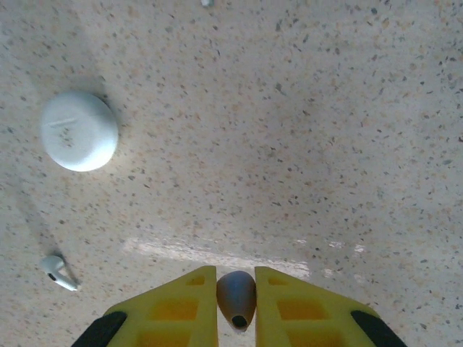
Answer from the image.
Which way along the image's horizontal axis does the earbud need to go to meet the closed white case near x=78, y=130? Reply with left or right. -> left
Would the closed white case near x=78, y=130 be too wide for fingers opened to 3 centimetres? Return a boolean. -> true
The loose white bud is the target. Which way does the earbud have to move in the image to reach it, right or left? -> left
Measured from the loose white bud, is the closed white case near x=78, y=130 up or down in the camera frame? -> up
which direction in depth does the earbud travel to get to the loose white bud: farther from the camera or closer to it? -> farther
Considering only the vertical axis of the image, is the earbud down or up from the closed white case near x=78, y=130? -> down
